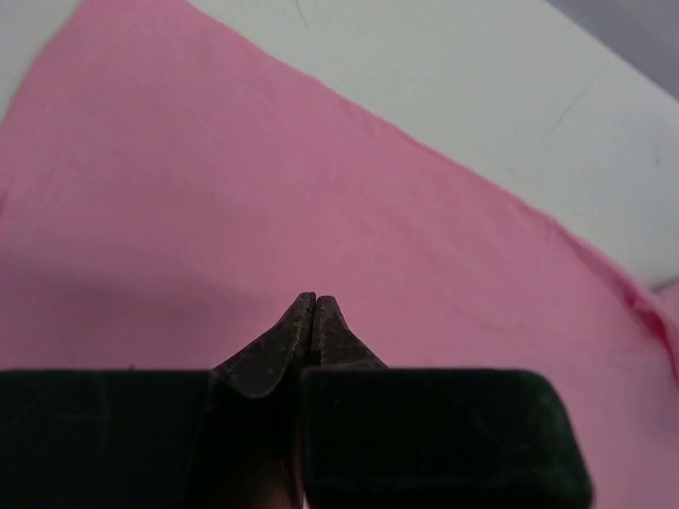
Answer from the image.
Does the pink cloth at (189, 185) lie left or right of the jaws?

left

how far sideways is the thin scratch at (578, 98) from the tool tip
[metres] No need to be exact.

0.20 m right

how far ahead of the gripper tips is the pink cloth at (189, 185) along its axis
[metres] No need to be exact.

0.08 m

